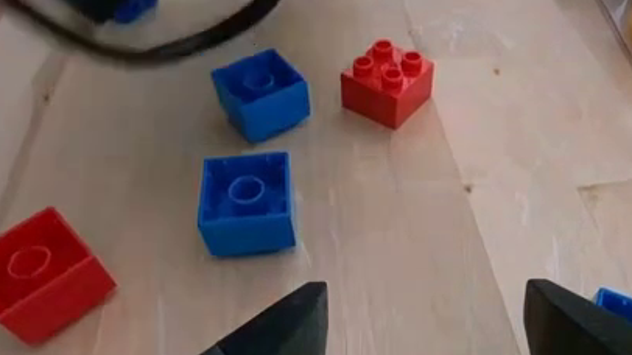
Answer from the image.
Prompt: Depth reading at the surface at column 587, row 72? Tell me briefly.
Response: Roughly 25.0 cm.

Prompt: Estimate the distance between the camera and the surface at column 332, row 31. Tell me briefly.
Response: 29.4 cm.

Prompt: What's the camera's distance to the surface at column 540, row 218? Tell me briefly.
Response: Looks like 19.1 cm.

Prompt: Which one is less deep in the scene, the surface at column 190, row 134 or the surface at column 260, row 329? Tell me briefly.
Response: Looks like the surface at column 260, row 329.

